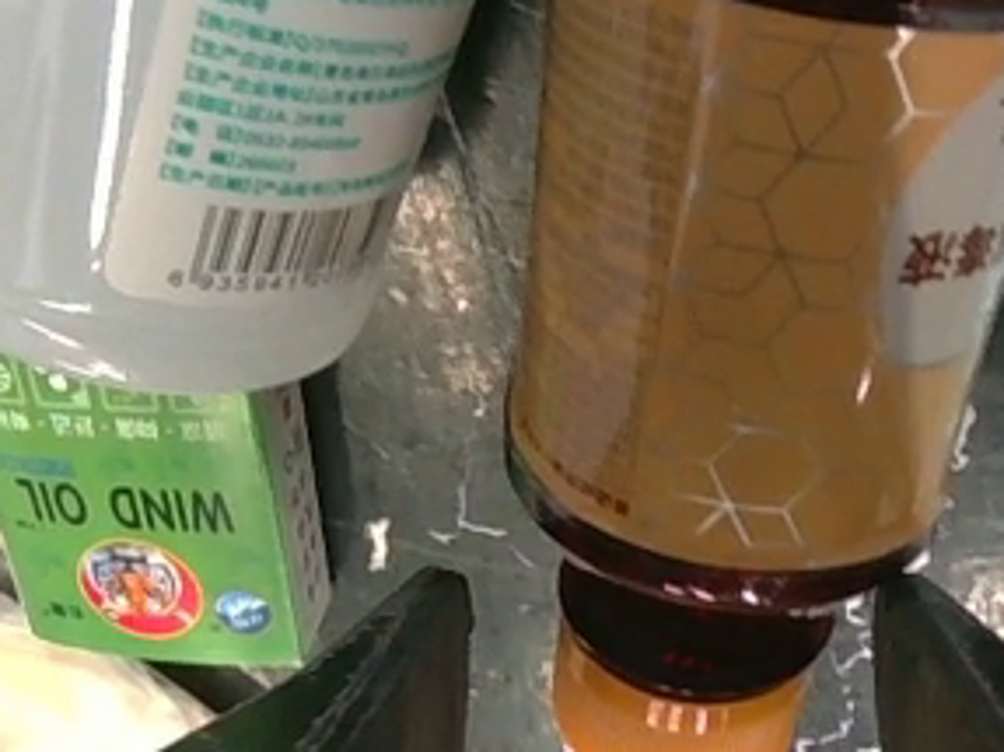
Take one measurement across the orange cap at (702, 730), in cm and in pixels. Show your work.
Actual size ~ 2.6 cm
Endpoints: (555, 696), (787, 750)
Size in the image = sqrt((787 - 555)**2 + (750 - 696)**2) = 238 px
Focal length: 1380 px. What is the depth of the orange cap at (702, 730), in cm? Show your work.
Depth = focal length * actual size / size in the image = 1380 * 2.6 / 238 = 15.1 cm
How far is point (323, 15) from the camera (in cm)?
10.0
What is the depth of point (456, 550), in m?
0.178
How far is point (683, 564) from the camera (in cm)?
12.0
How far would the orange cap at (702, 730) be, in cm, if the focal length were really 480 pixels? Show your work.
Depth = focal length * actual size / size in the image = 480 * 2.6 / 238 = 5.2 cm
